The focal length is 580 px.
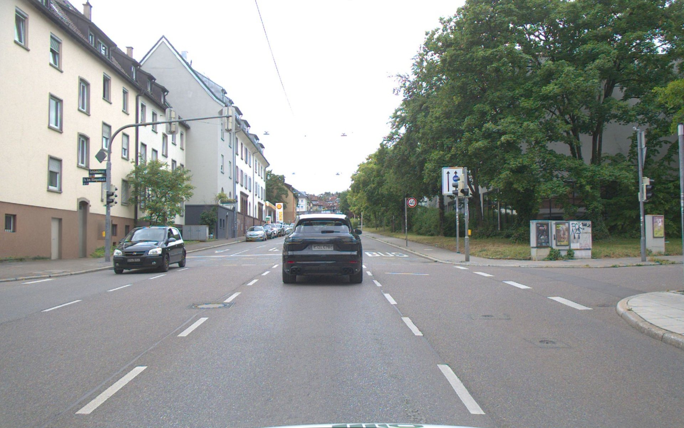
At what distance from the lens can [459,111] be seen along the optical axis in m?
30.5

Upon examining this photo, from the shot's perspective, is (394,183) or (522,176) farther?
(394,183)

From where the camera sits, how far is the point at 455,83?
29.3 m

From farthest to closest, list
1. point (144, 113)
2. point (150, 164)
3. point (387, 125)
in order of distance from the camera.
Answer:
point (387, 125) → point (144, 113) → point (150, 164)

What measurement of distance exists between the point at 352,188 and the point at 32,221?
4901 centimetres

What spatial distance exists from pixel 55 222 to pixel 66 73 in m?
9.41

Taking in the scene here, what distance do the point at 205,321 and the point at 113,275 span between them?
36.0 feet

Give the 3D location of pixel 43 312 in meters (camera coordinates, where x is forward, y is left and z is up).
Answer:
(10.03, 5.30, -1.69)

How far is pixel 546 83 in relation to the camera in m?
27.9

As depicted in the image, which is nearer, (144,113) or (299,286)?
(299,286)

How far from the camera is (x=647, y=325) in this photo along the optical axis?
7847 mm

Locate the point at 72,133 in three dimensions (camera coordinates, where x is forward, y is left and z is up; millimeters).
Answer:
(30154, 14416, 3835)

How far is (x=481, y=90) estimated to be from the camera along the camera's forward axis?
3177cm

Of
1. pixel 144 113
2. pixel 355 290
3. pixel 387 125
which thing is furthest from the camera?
pixel 387 125

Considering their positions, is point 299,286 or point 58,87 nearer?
point 299,286

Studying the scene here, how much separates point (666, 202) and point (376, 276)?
83.3 ft

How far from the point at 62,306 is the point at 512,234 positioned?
1159 inches

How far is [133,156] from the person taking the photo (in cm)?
3948

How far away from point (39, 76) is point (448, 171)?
1968cm

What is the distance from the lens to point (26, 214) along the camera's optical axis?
25541 millimetres

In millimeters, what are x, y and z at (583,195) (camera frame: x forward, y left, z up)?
(32960, -13527, 795)

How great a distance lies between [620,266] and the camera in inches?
737

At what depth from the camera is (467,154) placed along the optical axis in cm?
3002
